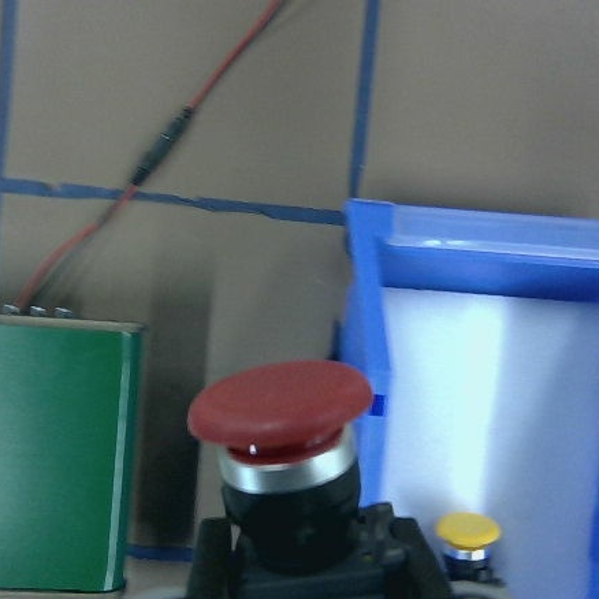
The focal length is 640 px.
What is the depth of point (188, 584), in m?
0.127
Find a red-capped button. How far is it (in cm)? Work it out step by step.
Location: (283, 410)
Edge pixels: (188, 426), (371, 400)
Size in the image = √((371 - 188)² + (426 - 400)²) = 185 px
Actual size ≈ 4.2 cm
Depth = focal length × actual size / size in the image = 640 × 4.2 / 185 = 14.5 cm
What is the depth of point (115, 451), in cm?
36.2
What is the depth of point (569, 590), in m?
0.420
